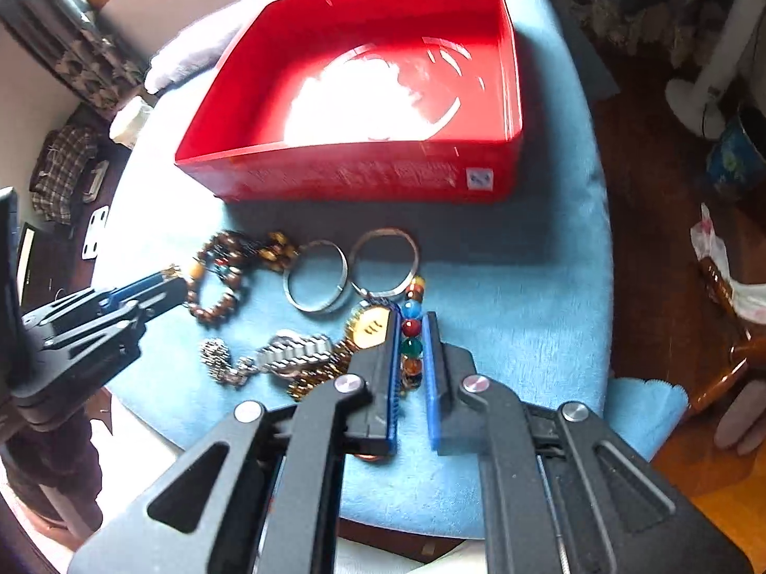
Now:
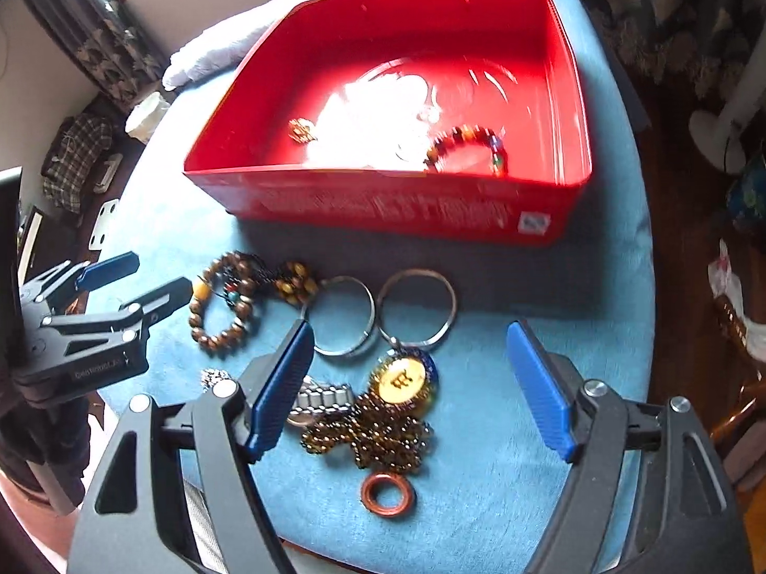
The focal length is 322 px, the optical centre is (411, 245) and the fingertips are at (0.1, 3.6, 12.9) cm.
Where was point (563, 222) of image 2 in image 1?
[508, 176]
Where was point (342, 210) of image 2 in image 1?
[315, 183]
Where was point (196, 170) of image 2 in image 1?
[187, 159]
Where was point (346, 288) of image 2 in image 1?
[322, 251]
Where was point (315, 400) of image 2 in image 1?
[299, 351]
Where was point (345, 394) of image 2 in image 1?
[324, 344]
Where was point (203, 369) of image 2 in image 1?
[201, 341]
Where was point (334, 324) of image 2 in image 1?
[313, 283]
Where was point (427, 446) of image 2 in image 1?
[400, 388]
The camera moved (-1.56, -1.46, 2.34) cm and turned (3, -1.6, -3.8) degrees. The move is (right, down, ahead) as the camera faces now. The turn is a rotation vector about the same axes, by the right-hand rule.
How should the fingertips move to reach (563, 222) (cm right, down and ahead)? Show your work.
Same point in image 1: (508, 176)
Lens distortion: too large to triangulate
Estimated depth: about 15.1 cm
Right of the camera: about 7.8 cm
Down from the camera: about -1.1 cm
Offset = (right, down, depth) - fingertips = (7.8, -1.1, 15.1) - (0.1, 3.6, 12.9) = (7.7, -4.7, 2.2) cm
Between the fingers? no
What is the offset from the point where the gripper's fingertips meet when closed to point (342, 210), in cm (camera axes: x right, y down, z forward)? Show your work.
Same point in image 1: (315, 183)
Lens distortion: too large to triangulate
Estimated depth: about 18.1 cm
Right of the camera = (x - centre x) * depth / focal length = (342 - 411) * 18.1 / 322 = -3.9 cm
Down from the camera = (y - centre y) * depth / focal length = (210 - 245) * 18.1 / 322 = -2.0 cm
Offset = (right, down, depth) - fingertips = (-3.9, -2.0, 18.1) - (0.1, 3.6, 12.9) = (-4.0, -5.6, 5.2) cm
Between the fingers? no
